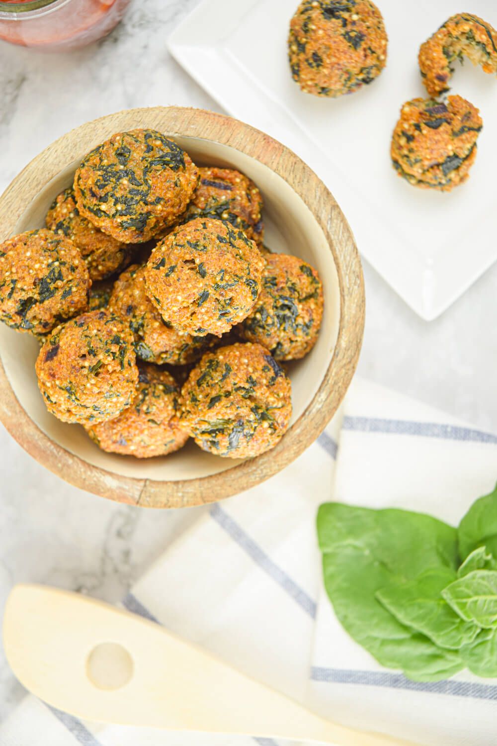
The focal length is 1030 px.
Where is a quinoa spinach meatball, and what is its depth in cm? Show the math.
Location: (134, 185)
Endpoints: (77, 207), (192, 162)
Span in pixels = sqrt((192 - 77)^2 + (207 - 162)^2) = 123 px
Physical span: about 4.6 cm
Distance = focal length * physical span / span in pixels = 1030 * 4.6 / 123 = 38.5 cm
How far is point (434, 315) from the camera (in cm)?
49.5
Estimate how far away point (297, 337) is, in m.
0.409
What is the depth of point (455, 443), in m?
0.497
